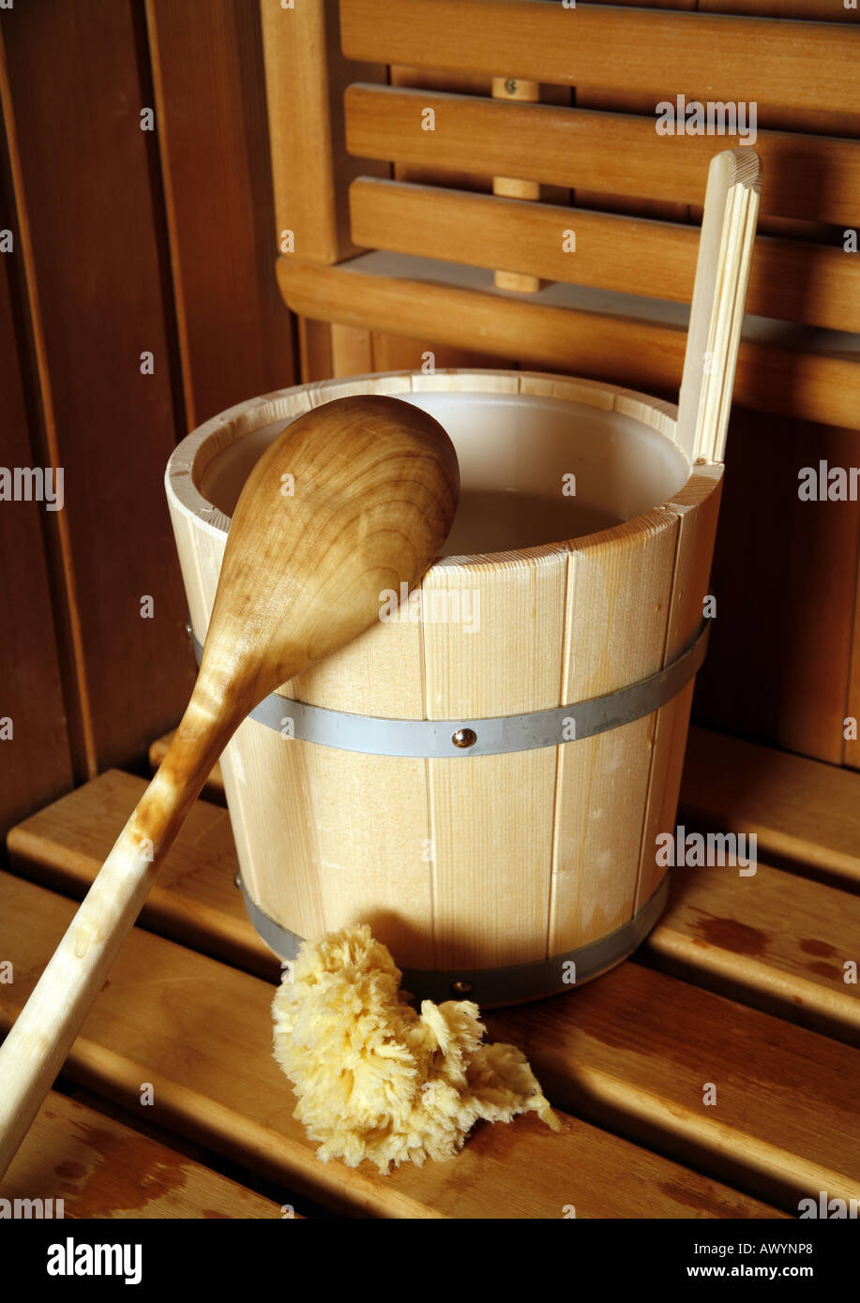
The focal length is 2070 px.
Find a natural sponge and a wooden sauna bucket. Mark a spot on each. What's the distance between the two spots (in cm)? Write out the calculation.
Natural sponge: pixel (387, 1058), depth ≈ 91.9 cm
Wooden sauna bucket: pixel (475, 658), depth ≈ 89.4 cm
Offset in the image plane ≈ 18.2 cm
Depth offset = 91.9 − 89.4 = 2.5 cm
Distance = √(offset in the image plane² + depth offset²) = √(18.2² + 2.5²) = 18.4 cm
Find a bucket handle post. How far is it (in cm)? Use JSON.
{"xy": [716, 303], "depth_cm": 96.4}
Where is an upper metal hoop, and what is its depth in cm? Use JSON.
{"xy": [477, 730], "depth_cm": 91.5}
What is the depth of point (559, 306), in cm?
115.9
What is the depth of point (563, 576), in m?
0.88
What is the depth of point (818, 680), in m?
1.20
